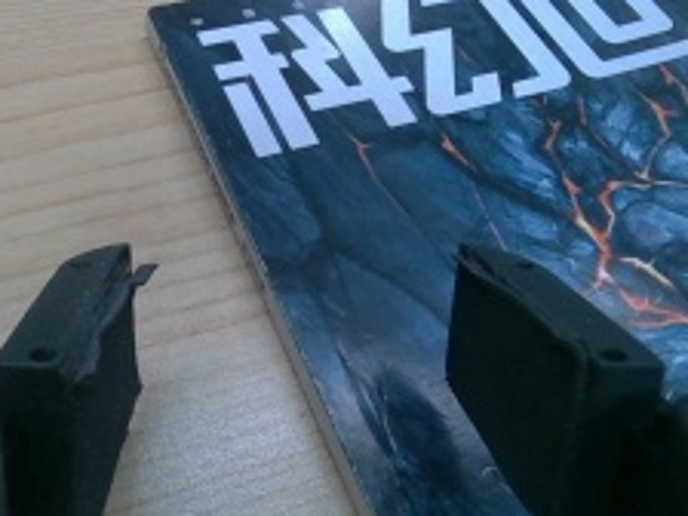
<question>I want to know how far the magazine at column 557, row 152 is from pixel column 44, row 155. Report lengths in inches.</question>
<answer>That's roughly 4.5 inches.</answer>
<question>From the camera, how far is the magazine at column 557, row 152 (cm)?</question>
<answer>Roughly 15.7 centimeters from the viewpoint.</answer>
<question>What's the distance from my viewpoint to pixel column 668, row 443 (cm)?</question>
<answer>That's 6.7 centimeters.</answer>
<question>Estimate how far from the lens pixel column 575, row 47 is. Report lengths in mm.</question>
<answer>I'd say 179 millimeters.</answer>
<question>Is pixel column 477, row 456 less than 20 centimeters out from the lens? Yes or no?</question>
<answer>Yes</answer>
